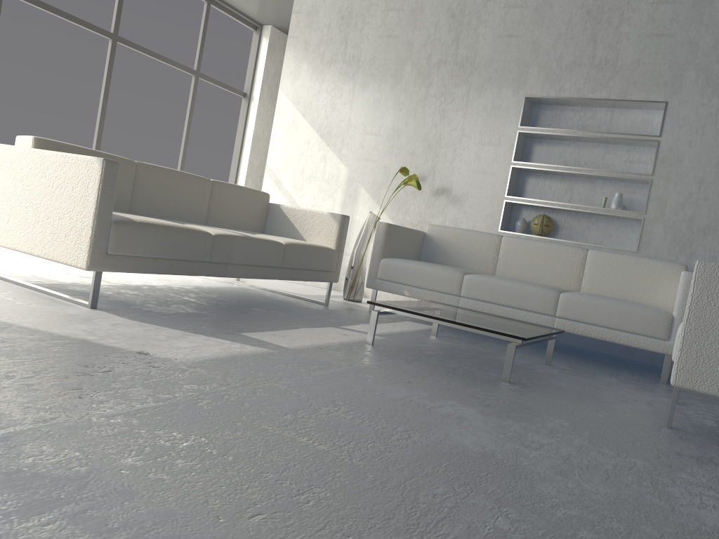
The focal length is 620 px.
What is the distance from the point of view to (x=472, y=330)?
104 inches

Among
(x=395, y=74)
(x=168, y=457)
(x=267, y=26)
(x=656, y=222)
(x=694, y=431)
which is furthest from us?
(x=267, y=26)

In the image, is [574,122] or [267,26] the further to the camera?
[267,26]

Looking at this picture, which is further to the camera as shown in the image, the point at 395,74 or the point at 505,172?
the point at 395,74

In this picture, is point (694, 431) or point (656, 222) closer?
point (694, 431)

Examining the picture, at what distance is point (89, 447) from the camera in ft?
3.73

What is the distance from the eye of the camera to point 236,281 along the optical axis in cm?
434

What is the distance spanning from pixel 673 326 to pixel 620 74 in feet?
6.10

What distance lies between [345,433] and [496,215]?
3295 mm

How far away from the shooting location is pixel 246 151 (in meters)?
6.64

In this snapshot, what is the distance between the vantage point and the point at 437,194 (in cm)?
474

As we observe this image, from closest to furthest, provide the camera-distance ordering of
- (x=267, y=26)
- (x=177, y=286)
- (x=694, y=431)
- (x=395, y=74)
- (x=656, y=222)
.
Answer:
(x=694, y=431), (x=177, y=286), (x=656, y=222), (x=395, y=74), (x=267, y=26)

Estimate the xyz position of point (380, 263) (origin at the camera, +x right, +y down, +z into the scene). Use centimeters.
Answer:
(14, -4, 401)

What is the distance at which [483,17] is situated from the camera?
4.62 meters

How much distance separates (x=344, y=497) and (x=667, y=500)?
0.80 metres

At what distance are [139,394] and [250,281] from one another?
3.20 meters

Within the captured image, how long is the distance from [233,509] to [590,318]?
9.12 feet

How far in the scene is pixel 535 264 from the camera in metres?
4.12

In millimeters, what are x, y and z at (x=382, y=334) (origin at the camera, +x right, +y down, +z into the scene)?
(116, 331, 3172)

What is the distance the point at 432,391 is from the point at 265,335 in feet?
2.60

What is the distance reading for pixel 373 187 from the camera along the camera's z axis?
5.01 meters

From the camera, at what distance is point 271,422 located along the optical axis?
4.80ft

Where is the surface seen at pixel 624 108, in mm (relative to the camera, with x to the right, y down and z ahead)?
(1835, -1116, 4311)
